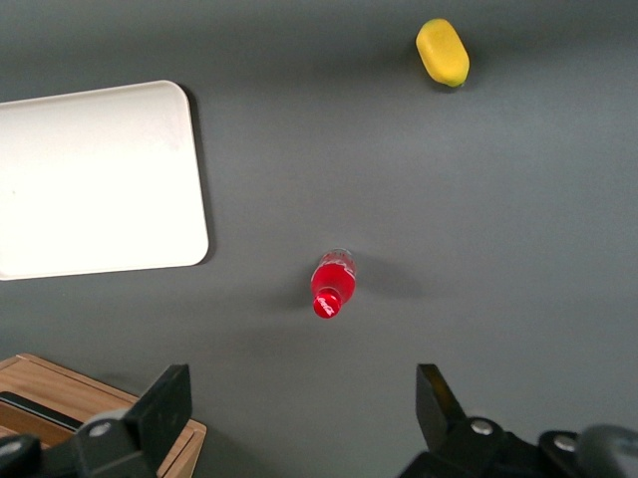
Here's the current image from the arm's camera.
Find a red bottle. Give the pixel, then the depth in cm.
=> (333, 285), 41cm
